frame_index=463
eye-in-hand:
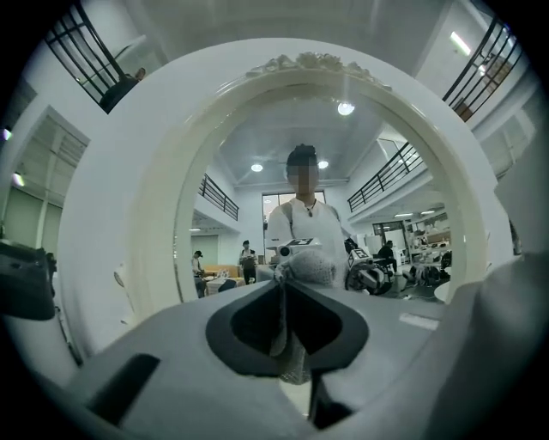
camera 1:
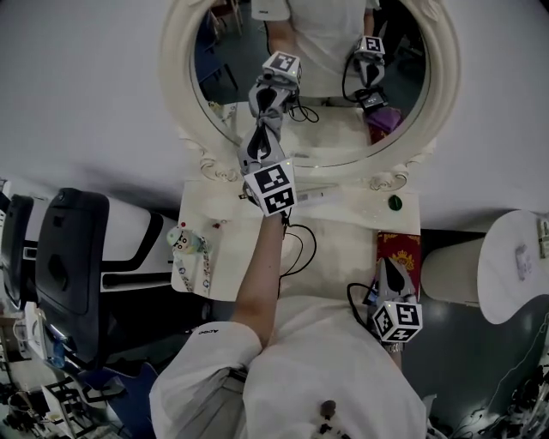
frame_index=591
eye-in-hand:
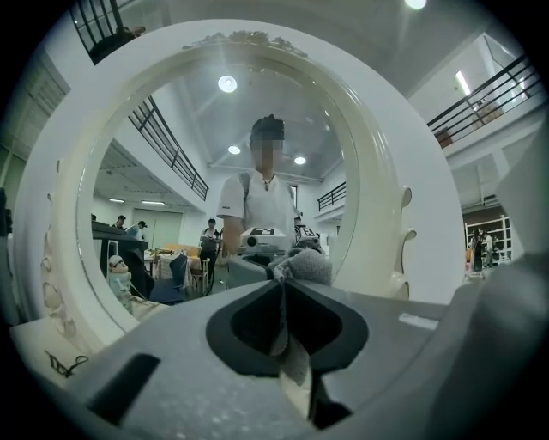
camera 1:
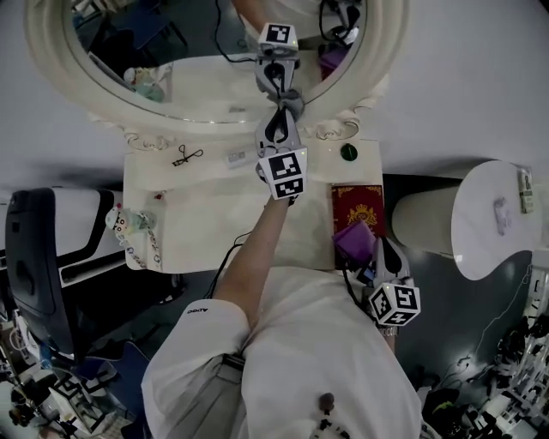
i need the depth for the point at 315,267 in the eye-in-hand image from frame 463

Approximately 11 centimetres

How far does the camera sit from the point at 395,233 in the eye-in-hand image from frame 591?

Approximately 12 centimetres

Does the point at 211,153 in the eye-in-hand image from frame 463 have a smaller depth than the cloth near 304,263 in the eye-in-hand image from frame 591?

Nope

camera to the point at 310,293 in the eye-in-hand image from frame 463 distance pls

Approximately 8 centimetres

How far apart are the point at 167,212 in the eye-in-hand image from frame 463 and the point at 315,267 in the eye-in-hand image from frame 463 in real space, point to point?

Approximately 17 centimetres

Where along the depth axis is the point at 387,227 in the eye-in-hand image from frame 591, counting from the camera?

Approximately 12 centimetres

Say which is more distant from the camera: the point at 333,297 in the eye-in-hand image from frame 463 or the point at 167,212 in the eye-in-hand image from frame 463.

The point at 167,212 in the eye-in-hand image from frame 463

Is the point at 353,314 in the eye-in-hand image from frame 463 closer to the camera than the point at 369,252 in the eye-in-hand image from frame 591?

Yep

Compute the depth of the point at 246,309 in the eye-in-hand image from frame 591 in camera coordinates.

Approximately 7 centimetres

